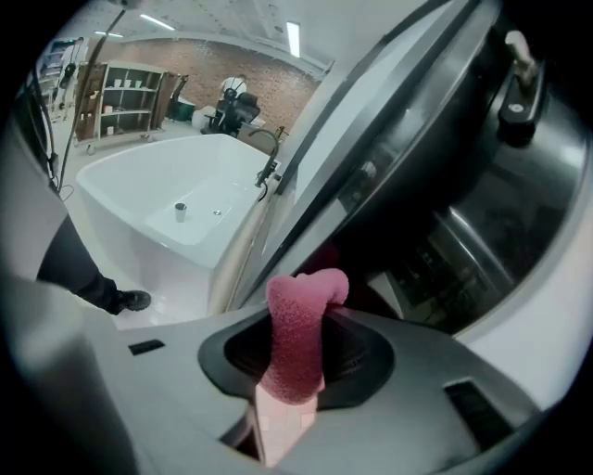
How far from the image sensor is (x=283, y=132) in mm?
1659

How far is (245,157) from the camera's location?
4.392 ft

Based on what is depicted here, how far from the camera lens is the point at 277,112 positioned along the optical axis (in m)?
2.763

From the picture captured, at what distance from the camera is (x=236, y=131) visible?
1.684m

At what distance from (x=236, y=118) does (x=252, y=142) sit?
75.6 centimetres

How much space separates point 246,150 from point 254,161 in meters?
0.145

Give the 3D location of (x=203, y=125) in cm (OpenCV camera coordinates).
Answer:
(-196.0, -225.6, 219.2)

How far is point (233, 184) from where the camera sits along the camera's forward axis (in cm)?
141.8

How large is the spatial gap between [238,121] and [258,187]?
1734mm

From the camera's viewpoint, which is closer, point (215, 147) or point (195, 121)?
point (215, 147)

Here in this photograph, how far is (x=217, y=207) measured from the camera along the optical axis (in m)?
1.074

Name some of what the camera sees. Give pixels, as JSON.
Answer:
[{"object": "handle", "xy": [519, 88]}, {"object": "cloth", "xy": [301, 335]}]

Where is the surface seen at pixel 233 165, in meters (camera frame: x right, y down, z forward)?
(-0.691, -0.733, 1.365)

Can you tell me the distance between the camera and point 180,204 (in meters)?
0.759

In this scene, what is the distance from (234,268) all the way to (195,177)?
0.902m

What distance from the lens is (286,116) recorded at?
2.809 metres

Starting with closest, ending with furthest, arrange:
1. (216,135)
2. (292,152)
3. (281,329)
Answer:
(281,329) → (216,135) → (292,152)

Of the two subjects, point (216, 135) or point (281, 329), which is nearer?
point (281, 329)
